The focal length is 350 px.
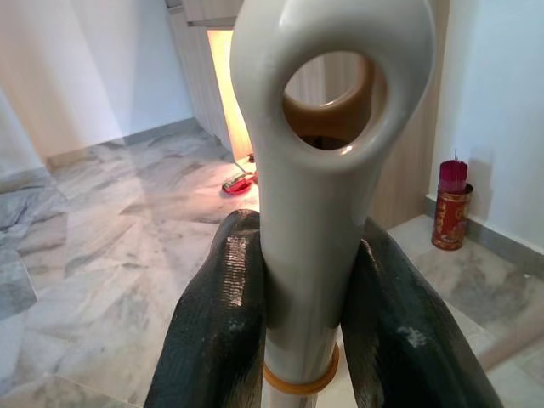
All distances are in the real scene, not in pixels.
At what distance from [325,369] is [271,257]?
4.8 cm

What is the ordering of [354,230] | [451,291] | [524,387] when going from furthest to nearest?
[451,291], [524,387], [354,230]

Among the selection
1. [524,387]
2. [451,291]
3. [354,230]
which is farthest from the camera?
[451,291]

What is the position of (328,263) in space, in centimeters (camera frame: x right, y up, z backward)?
(1.0, -1.2, -6.7)

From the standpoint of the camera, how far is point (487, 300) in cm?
97.5

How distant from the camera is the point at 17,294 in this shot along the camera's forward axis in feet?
4.152

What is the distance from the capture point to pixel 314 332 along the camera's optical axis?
0.268ft

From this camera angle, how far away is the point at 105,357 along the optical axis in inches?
38.73

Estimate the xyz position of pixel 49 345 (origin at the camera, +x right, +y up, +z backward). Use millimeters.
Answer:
(-691, -433, -1044)

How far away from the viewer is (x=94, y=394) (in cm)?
89.5

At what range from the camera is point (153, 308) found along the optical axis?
1.114 metres

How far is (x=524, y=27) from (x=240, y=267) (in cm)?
109.5

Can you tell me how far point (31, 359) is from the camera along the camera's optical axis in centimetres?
101.1

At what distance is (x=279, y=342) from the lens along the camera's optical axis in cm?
8.6

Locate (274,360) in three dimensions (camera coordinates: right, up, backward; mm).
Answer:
(-1, -43, -93)

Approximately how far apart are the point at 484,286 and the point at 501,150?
1.321 ft

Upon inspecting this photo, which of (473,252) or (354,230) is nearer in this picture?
(354,230)

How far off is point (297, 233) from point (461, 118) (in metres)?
1.202

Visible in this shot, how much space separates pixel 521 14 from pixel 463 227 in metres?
0.604

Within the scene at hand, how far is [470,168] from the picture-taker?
1.118 metres

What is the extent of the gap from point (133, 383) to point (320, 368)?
99.9 cm

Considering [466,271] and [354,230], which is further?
[466,271]

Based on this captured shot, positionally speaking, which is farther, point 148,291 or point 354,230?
point 148,291
